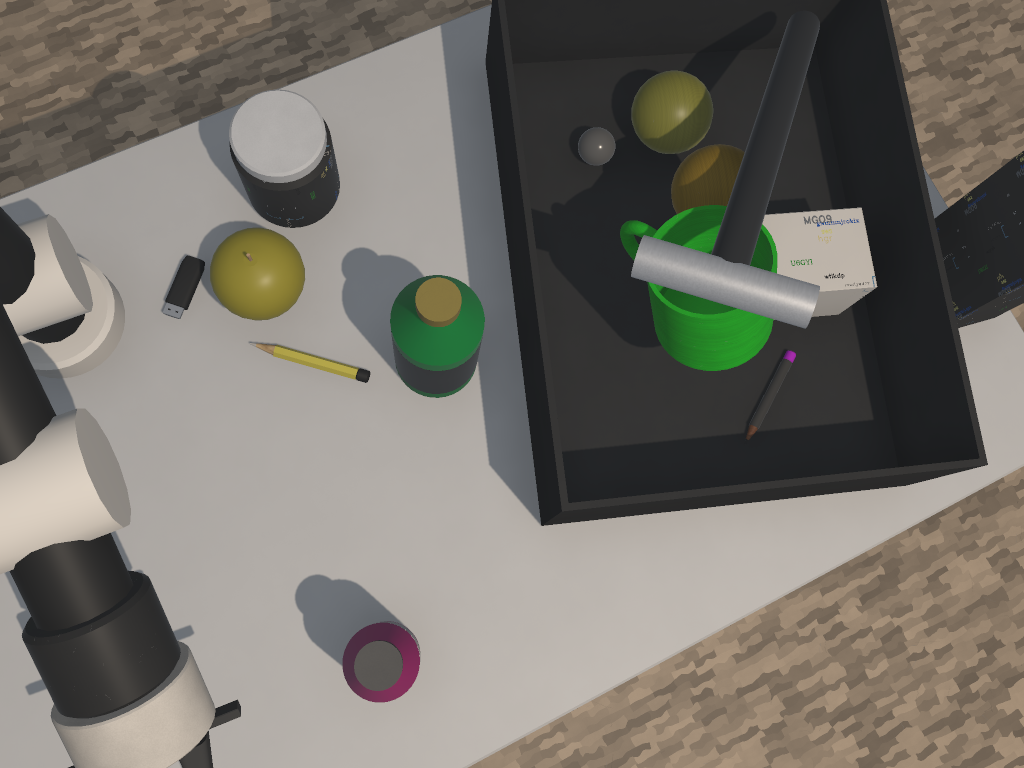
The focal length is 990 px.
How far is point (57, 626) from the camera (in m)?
0.53
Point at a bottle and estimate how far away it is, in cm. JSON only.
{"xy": [381, 661], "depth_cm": 61.4}
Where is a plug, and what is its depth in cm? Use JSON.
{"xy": [184, 286], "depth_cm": 77.7}
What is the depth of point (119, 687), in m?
0.54
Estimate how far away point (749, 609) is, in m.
0.77
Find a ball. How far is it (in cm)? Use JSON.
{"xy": [672, 112], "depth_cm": 78.6}
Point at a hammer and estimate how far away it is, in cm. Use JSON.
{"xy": [747, 207], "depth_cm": 62.9}
